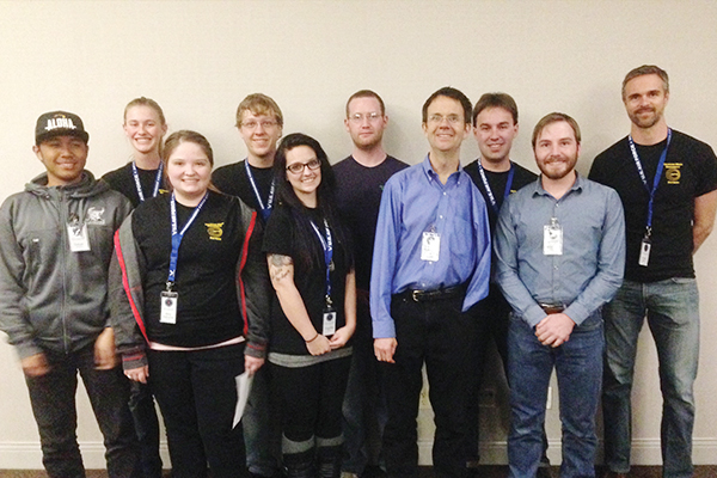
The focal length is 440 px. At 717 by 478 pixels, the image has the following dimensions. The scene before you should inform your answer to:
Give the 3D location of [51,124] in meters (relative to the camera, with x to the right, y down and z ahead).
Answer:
(-1.36, -0.51, 1.97)

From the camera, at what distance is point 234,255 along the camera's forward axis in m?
1.94

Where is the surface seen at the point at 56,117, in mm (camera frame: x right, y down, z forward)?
(-1350, -543, 1986)

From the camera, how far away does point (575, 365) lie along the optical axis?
2035 mm

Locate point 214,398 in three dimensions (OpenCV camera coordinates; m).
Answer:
(-0.62, 0.69, 1.92)

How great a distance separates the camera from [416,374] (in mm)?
2064

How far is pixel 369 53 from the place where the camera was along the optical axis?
2.61m

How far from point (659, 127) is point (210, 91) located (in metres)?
2.43

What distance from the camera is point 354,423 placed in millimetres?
2512

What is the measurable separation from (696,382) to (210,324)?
9.38ft

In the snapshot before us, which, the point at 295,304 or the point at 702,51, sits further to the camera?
the point at 702,51

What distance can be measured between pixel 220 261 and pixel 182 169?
1.38 feet

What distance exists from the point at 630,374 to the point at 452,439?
106 cm

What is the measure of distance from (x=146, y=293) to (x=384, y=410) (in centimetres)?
143

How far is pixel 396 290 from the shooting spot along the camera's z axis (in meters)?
2.02

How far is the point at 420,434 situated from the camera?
2.76 metres

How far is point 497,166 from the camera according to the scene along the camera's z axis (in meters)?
2.38

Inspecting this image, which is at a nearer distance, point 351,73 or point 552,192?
point 552,192

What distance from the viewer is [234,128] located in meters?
2.68

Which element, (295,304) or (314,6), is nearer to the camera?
(295,304)

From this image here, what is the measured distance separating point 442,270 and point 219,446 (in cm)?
126
